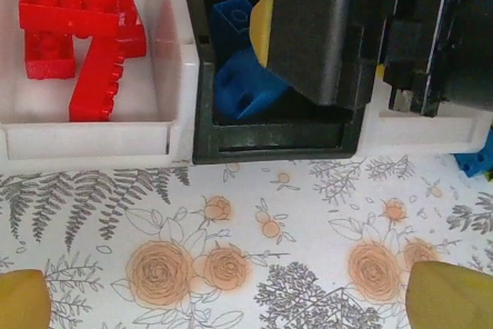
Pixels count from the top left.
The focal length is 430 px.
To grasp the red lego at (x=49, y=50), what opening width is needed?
1.2 in
